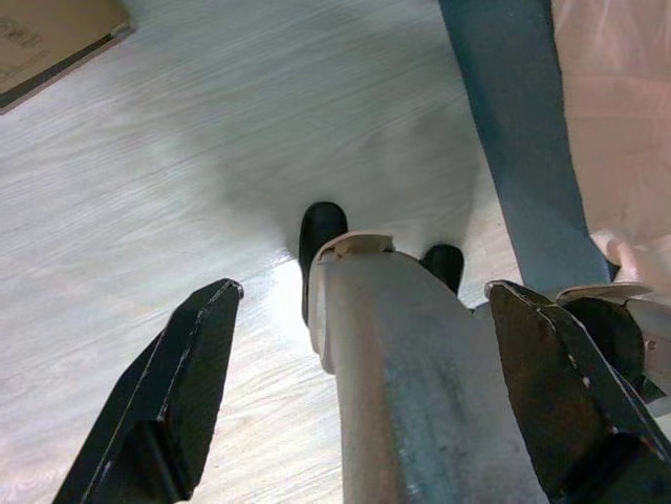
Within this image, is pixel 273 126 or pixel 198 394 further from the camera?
pixel 273 126

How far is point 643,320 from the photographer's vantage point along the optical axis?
308 millimetres

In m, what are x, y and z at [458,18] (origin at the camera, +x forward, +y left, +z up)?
(0.575, -0.163, 0.309)

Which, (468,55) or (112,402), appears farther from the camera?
(468,55)

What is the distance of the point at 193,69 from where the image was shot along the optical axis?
22.06 inches

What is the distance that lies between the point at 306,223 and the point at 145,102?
26.5 cm

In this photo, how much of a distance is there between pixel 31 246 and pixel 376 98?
0.52 metres

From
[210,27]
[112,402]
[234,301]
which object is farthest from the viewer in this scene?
[210,27]

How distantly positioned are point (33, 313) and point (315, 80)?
50.9 centimetres

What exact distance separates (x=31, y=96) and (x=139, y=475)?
63.2cm

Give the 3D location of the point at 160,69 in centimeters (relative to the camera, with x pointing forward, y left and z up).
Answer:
(55.6, 23.0, 23.1)

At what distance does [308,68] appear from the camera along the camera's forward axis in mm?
572

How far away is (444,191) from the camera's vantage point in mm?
633

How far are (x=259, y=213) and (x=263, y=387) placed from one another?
268 millimetres

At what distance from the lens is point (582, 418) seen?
72 millimetres

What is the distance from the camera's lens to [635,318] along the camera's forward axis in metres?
0.31

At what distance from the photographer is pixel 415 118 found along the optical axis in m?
0.61

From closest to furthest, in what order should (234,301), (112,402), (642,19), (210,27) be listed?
(112,402) < (234,301) < (642,19) < (210,27)

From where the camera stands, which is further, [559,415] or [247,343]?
[247,343]

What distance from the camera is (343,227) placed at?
60.9 centimetres

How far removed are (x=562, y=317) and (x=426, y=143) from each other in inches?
22.17

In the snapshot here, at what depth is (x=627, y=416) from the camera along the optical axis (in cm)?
6.8

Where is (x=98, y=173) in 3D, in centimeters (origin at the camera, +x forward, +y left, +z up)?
(56.9, 32.0, 9.8)
